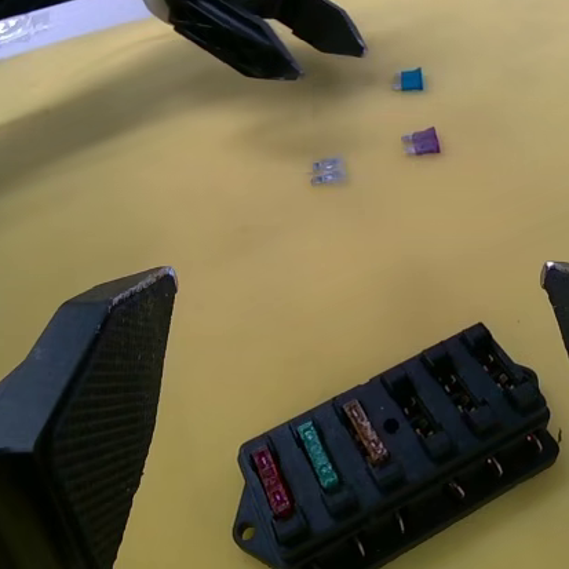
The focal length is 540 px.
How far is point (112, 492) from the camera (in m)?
0.073
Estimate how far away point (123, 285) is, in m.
0.085
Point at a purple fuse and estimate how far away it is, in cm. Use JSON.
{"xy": [420, 142], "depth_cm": 29.9}
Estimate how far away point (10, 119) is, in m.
0.368
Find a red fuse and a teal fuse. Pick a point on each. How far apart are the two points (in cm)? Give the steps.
Red fuse: pixel (265, 464), depth: about 15.7 cm
Teal fuse: pixel (327, 476), depth: about 15.1 cm
Difference in the image plane: about 1.8 cm
Depth difference = 15.7 - 15.1 = 0.6 cm
Distance = sqrt(difference in the image plane^2 + depth difference^2) = sqrt(1.8^2 + 0.6^2) = 1.9 cm
